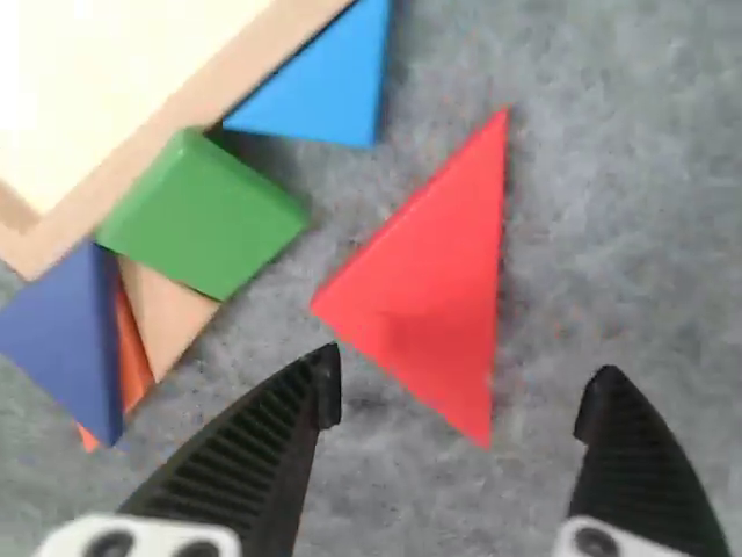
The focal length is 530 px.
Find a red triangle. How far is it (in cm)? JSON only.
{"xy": [434, 291], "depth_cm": 13.9}
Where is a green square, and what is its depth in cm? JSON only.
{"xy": [197, 214], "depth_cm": 12.4}
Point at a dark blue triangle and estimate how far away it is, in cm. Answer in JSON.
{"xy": [59, 331], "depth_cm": 14.0}
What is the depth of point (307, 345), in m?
0.156
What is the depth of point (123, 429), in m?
0.164
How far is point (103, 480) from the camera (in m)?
0.184
